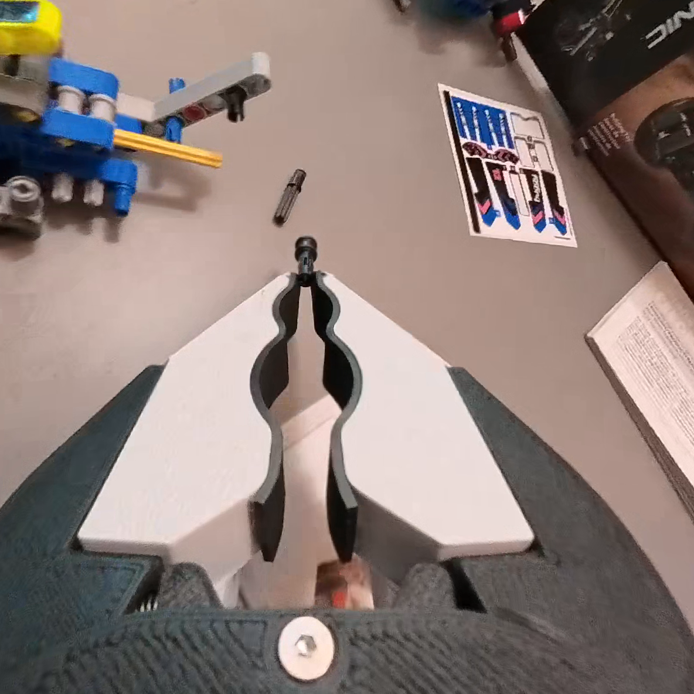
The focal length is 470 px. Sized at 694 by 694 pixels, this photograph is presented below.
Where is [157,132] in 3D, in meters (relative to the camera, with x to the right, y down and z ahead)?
(-0.063, -0.071, 0.146)

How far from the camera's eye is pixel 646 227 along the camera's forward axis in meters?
0.301

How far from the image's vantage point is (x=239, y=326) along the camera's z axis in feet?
0.342

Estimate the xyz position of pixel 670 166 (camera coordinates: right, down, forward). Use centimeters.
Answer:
(17.6, -10.1, 27.3)

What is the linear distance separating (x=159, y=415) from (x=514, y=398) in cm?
17.3

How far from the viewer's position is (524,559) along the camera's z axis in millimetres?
66

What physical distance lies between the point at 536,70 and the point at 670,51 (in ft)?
0.229

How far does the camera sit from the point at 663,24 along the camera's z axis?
23.8cm

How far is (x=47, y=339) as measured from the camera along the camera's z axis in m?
0.128

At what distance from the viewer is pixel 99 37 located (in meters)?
0.154

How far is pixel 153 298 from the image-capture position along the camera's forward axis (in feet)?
0.478

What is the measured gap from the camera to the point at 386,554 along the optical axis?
73 millimetres

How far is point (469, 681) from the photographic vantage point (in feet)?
0.166

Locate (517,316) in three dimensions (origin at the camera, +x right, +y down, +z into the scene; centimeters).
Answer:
(7.9, -1.6, 23.1)
